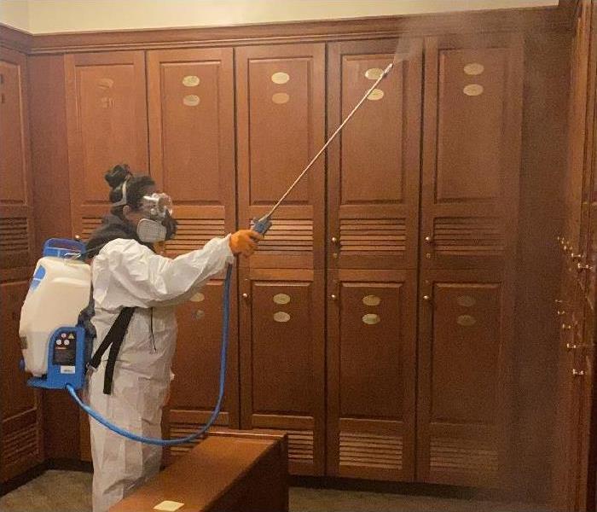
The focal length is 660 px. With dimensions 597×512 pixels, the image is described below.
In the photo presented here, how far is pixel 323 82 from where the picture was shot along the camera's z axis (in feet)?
9.12

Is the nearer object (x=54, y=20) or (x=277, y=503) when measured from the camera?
(x=277, y=503)

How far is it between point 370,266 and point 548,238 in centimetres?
73

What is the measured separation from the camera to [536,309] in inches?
107

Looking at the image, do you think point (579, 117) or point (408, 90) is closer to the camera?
point (579, 117)

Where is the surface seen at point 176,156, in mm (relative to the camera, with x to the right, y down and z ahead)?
(-545, -442, 2941)

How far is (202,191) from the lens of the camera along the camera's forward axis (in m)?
2.94

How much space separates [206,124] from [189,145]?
122mm

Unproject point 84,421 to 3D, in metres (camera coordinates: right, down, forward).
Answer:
(-1.02, 0.78, 3.14)

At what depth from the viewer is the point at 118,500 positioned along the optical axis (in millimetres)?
2150

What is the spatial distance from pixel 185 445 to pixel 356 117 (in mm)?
1674

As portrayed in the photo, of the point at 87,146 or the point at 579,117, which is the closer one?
the point at 579,117

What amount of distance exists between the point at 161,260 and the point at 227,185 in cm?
88

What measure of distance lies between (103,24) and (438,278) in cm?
197

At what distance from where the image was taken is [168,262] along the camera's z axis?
2094mm

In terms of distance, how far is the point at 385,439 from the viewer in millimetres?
2877

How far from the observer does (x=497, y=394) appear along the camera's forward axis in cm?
275

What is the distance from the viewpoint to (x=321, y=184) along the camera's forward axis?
9.26 ft

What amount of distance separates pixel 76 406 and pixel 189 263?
145 centimetres

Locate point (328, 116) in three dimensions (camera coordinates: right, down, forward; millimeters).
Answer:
(128, -590, 2795)

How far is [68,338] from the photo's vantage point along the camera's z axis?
7.02 ft
